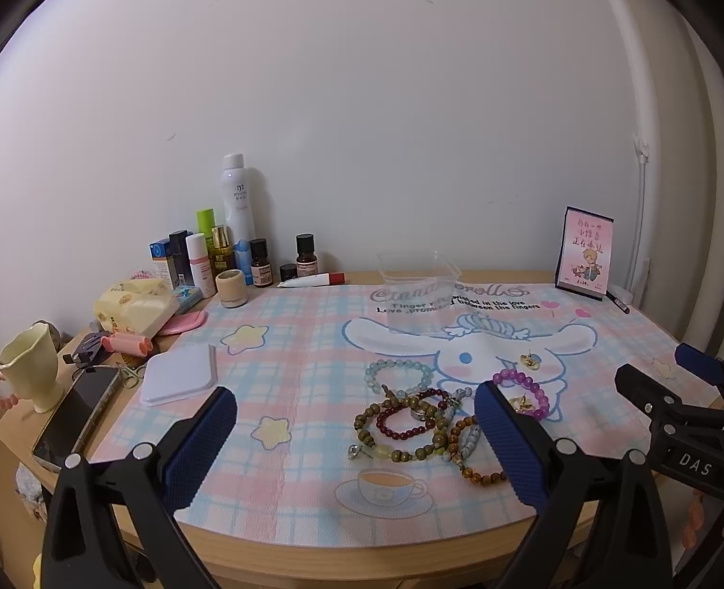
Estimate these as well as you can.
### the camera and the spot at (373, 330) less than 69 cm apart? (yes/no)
yes

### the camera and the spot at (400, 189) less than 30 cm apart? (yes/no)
no

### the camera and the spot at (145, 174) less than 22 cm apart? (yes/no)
no

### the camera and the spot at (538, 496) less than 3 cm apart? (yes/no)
no

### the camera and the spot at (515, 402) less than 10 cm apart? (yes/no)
no

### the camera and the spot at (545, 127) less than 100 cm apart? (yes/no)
yes

